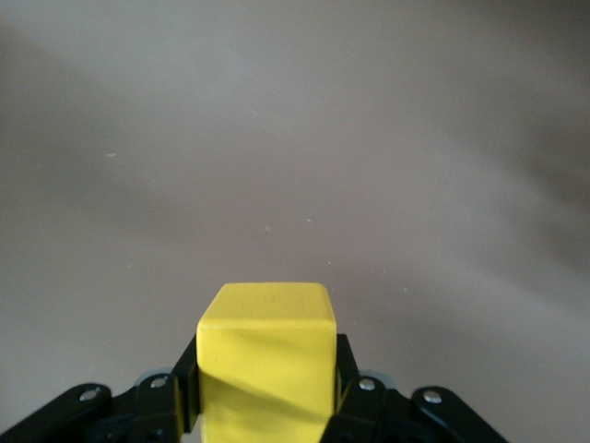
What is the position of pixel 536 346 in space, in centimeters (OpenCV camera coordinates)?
(30.8, 15.9, 45.4)

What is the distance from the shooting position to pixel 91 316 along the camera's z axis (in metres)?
0.494

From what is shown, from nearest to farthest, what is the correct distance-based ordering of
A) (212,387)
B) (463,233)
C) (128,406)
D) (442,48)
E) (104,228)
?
(128,406), (212,387), (442,48), (463,233), (104,228)

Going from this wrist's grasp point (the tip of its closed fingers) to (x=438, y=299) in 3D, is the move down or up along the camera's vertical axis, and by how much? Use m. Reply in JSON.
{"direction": "down", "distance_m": 0.038}

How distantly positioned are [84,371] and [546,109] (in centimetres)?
69.6

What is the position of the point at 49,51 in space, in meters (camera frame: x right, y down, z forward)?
(-0.310, -0.214, 0.441)

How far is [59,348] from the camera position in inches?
19.93

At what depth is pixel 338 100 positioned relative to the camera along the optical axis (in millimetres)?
425

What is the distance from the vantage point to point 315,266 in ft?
1.505

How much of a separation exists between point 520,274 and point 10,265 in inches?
26.71

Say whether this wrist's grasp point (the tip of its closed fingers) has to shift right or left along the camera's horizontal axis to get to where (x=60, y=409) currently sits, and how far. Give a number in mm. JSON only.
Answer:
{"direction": "left", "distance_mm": 57}

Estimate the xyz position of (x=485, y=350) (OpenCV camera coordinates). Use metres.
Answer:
(0.244, 0.165, 0.460)

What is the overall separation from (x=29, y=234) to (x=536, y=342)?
0.688m

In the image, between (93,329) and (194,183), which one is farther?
(93,329)

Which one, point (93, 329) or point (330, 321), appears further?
point (93, 329)

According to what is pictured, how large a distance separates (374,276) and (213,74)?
0.320 m

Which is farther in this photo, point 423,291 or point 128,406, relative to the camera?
point 423,291

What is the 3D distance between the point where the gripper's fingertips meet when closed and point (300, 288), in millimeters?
32

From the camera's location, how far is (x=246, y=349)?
129 mm

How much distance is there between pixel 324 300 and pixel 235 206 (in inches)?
12.62

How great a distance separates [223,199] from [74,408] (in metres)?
0.364

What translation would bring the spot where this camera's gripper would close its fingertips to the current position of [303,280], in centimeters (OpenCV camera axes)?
(1.9, 1.4, 29.9)

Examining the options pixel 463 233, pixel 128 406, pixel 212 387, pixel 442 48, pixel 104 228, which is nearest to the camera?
pixel 128 406

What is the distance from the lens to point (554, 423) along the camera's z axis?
1.537ft

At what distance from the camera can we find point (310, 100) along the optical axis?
1.402ft

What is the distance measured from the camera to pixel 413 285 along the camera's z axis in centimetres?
45.3

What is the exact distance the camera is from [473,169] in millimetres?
426
